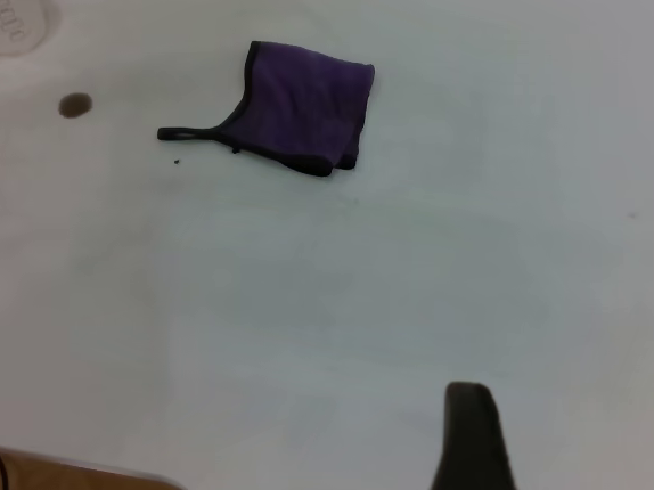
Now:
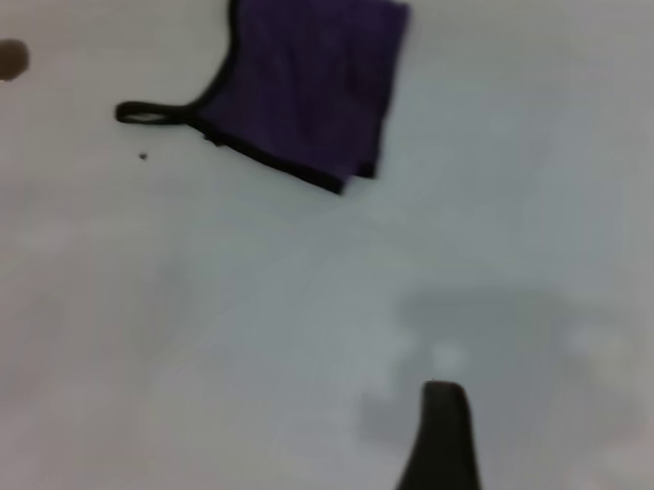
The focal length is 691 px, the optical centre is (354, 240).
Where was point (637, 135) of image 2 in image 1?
[543, 140]
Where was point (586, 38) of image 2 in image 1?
[498, 86]
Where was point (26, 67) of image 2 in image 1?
[89, 109]
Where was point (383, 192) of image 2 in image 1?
[363, 178]
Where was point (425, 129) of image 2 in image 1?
[391, 140]
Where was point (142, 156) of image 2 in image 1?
[176, 161]
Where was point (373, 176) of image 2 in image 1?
[354, 167]
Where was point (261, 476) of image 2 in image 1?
[273, 381]
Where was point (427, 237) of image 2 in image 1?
[399, 206]
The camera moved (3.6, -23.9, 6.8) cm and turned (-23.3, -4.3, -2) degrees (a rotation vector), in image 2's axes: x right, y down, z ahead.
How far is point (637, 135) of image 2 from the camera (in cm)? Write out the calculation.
Same point in image 1: (543, 140)
Lens distortion: small
With the camera's turn undone = (543, 140) rotated by (23.3, 4.3, 2) degrees = (646, -182)
Parallax in y = -182 − 135 = -317 px
Pixels from centre = -182 − 240 = -422 px
Depth = (focal length × move down − pixels from centre × move ahead) ÷ parallax = (691 × (-23.9) − (-422) × 6.8) ÷ (-317) = (-16514.9 − (-2869.6)) ÷ (-317) = -13645.3 ÷ (-317) = 43.0 cm
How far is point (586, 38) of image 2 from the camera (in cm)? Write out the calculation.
Same point in image 1: (498, 86)
Lens distortion: small
With the camera's turn undone = (498, 86) rotated by (23.3, 4.3, 2) degrees = (602, -260)
Parallax in y = -260 − 38 = -298 px
Pixels from centre = -260 − 240 = -500 px
Depth = (focal length × move down − pixels from centre × move ahead) ÷ parallax = (691 × (-23.9) − (-500) × 6.8) ÷ (-298) = (-16514.9 − (-3400)) ÷ (-298) = -13114.9 ÷ (-298) = 44.0 cm
